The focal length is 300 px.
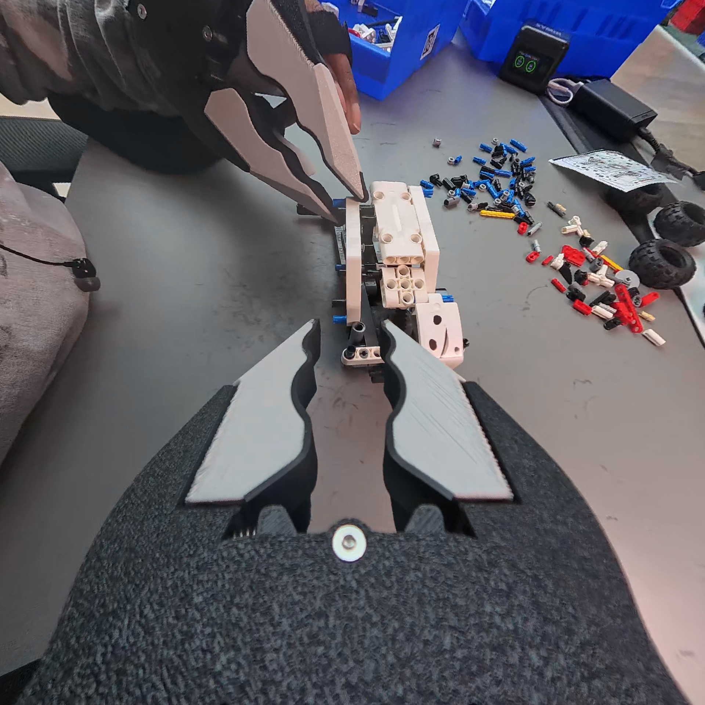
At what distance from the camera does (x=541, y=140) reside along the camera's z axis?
40.7 cm

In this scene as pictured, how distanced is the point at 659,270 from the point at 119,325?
48.3cm

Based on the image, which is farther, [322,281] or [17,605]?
[322,281]

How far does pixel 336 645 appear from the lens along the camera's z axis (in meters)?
0.04

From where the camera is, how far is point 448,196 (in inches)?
12.82

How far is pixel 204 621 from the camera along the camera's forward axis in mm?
43

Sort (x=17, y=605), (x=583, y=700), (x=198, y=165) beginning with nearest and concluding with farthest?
(x=583, y=700)
(x=17, y=605)
(x=198, y=165)

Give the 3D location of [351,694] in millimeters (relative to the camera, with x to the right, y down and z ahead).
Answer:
(0, 43, 37)

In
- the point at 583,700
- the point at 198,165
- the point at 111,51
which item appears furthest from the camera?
the point at 198,165

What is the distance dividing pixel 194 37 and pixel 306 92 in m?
0.07

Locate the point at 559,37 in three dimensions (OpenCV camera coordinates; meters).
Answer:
(0.288, -0.438, 0.411)

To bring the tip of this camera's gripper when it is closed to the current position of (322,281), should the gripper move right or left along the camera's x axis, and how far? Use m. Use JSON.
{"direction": "left", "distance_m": 0.026}

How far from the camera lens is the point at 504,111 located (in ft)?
1.40

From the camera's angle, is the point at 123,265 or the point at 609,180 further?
the point at 609,180

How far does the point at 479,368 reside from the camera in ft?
0.79

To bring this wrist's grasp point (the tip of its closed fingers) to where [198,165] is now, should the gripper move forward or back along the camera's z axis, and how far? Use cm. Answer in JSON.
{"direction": "forward", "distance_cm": 13.0}

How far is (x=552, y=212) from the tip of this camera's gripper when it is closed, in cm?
33.2

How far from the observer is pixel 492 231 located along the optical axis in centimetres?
31.4

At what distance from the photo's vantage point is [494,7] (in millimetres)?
420

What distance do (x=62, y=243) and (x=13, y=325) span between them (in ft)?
0.24

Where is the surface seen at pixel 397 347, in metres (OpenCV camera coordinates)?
(0.017, -0.002, 0.114)

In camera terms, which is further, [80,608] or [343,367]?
[343,367]

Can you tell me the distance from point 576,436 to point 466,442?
21.4cm

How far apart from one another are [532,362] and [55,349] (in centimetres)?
34.2

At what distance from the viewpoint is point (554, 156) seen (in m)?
0.39

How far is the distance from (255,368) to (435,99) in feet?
1.63

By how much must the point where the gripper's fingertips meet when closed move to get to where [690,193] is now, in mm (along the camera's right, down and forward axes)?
(465, -204, 254)
